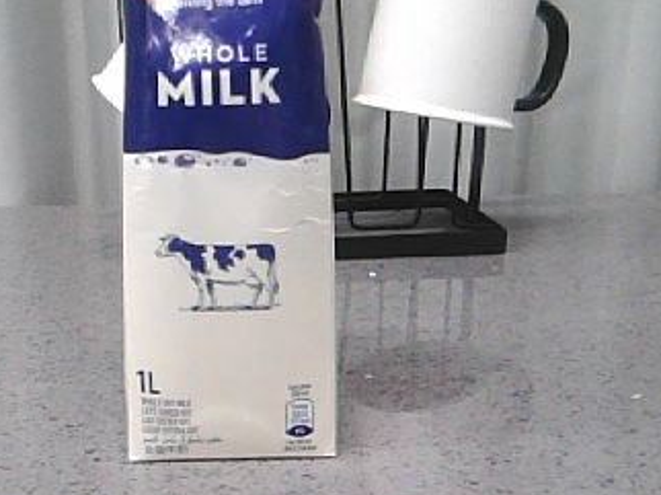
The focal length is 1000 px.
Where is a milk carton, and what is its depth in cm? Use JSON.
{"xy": [226, 113], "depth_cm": 30.3}
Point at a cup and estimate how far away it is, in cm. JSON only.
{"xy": [460, 9], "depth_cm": 53.3}
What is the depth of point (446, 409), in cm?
39.9
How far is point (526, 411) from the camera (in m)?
0.396
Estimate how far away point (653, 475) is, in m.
0.345
